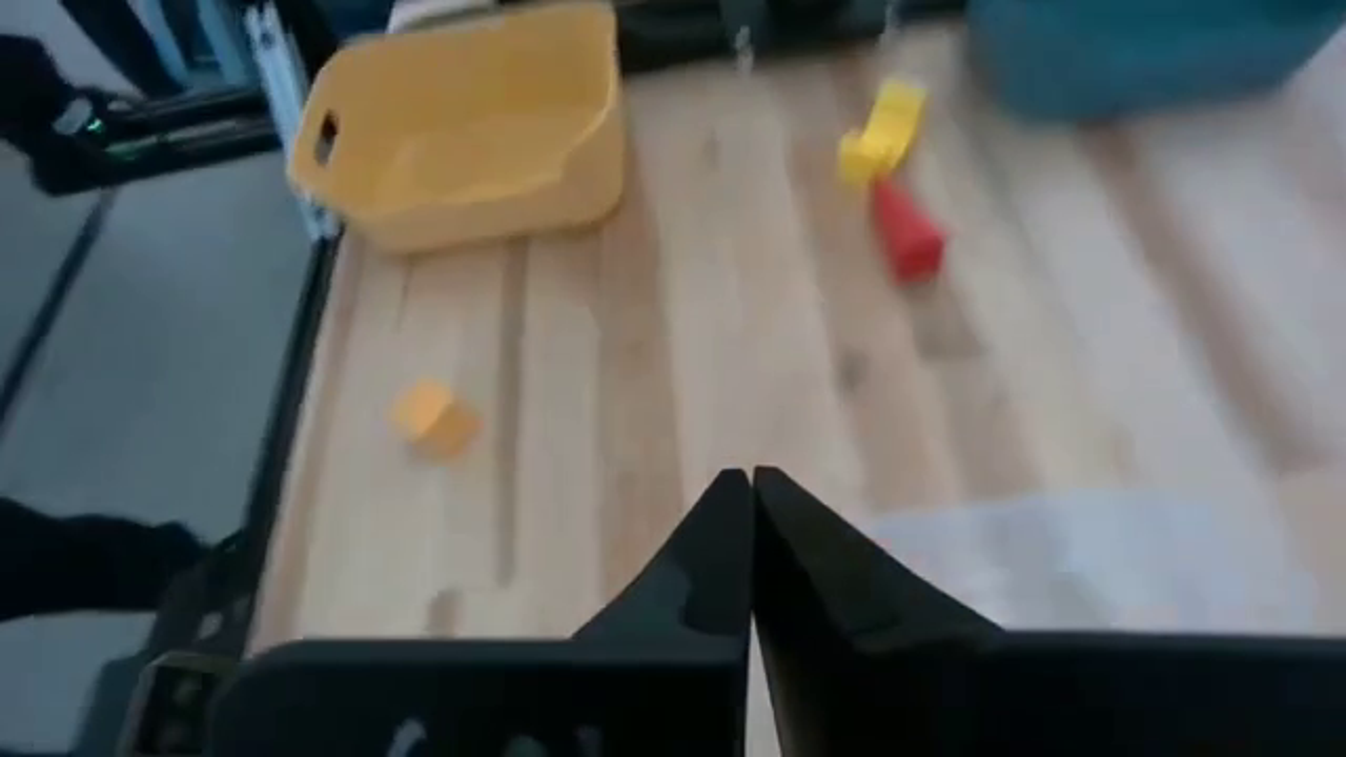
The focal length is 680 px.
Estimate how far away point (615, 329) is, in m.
0.410
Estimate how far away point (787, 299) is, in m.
0.399
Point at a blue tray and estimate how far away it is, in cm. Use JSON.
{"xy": [1082, 59], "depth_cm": 38.3}
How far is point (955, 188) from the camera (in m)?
0.421
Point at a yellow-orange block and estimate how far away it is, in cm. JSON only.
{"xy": [436, 421], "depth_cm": 36.4}
